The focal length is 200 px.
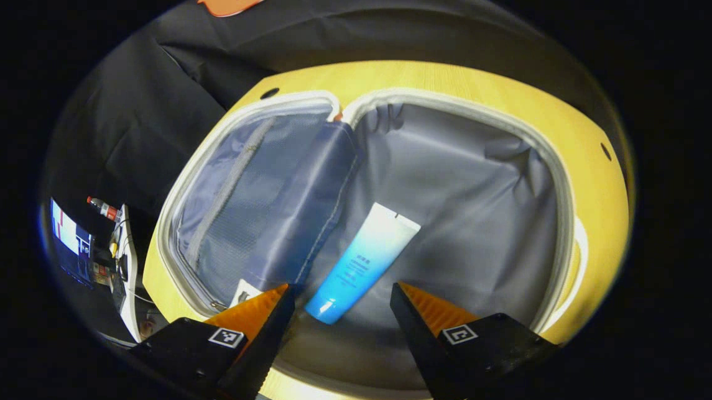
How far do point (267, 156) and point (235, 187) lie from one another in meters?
0.053

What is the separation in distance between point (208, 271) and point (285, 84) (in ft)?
1.594

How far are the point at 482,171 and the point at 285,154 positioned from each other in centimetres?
20.9

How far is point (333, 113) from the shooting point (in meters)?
0.168

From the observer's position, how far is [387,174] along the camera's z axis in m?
0.196

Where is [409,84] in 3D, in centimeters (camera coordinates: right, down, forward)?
(10.2, -24.3, 29.6)

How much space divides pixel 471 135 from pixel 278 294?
236 mm

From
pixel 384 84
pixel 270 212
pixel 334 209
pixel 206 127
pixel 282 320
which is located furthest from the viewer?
pixel 206 127

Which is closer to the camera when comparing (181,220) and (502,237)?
(502,237)

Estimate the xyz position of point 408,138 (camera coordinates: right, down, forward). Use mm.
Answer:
(60, -79, 208)

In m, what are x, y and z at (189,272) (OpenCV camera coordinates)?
(-0.174, 0.086, 0.137)

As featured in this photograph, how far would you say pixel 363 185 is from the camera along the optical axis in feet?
0.616

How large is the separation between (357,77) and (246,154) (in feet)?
0.953

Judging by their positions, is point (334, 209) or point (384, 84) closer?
point (334, 209)

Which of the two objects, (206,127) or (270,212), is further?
(206,127)

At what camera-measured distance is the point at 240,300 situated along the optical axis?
0.102m

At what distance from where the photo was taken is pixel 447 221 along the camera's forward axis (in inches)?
6.39

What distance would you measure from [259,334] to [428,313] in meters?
0.090

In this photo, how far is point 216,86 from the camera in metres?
0.465

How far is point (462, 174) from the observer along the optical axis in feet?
0.585

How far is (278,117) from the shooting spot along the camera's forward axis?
223 mm

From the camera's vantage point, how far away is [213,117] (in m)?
0.553

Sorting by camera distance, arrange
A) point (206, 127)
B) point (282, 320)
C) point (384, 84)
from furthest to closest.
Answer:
point (206, 127) > point (384, 84) > point (282, 320)
